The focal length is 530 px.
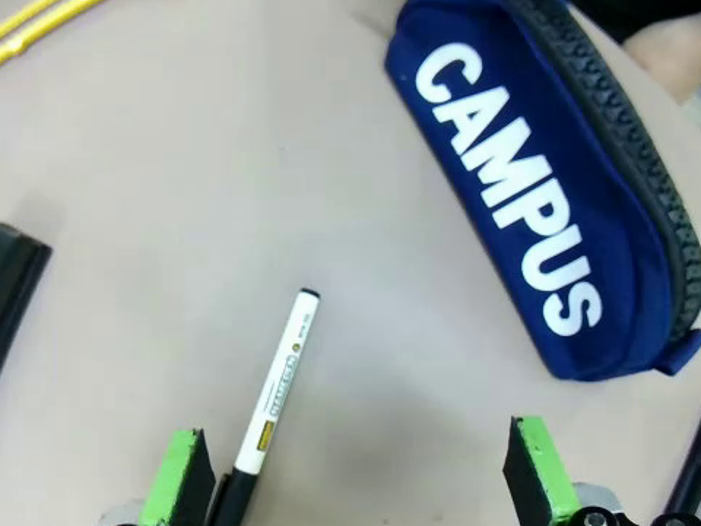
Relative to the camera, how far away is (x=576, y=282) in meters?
0.234

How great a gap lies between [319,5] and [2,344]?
247 mm

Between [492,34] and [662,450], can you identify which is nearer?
[492,34]

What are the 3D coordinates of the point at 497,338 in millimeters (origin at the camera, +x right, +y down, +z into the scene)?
(75, 37, 262)

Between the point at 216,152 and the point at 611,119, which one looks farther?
the point at 216,152

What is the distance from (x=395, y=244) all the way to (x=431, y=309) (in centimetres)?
3.6

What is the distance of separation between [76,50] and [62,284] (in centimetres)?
13.2

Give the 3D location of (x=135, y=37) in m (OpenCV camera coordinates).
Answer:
(-0.117, -0.127, 0.260)

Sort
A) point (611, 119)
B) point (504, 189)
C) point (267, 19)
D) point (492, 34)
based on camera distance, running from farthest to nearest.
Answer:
point (267, 19) > point (504, 189) > point (492, 34) > point (611, 119)

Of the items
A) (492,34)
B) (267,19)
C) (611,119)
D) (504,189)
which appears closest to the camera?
(611,119)

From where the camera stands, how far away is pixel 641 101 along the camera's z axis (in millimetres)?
310

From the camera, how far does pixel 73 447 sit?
0.720ft

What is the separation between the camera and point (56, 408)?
0.726 ft

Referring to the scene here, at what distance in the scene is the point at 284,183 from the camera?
0.847 feet

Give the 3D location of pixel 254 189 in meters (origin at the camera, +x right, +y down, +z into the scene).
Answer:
(-0.046, -0.036, 0.255)

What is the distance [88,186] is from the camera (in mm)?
242

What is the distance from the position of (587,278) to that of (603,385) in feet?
0.256

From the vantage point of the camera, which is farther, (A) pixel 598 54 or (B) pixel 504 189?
(B) pixel 504 189

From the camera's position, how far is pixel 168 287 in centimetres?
24.0

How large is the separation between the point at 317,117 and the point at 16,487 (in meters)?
0.244

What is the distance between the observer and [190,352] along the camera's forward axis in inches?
9.32

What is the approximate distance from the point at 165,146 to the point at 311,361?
12.9 centimetres

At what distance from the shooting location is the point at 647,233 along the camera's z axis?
0.198m
